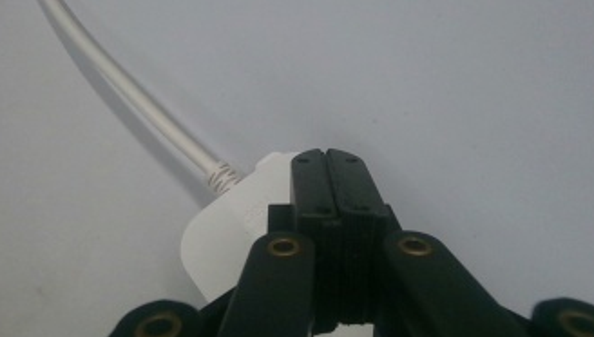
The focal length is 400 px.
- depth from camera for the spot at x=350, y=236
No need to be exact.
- Roughly 3 inches
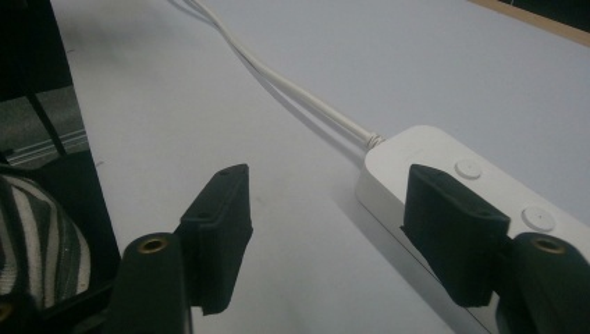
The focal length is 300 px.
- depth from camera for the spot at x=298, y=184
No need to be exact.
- Roughly 8 inches
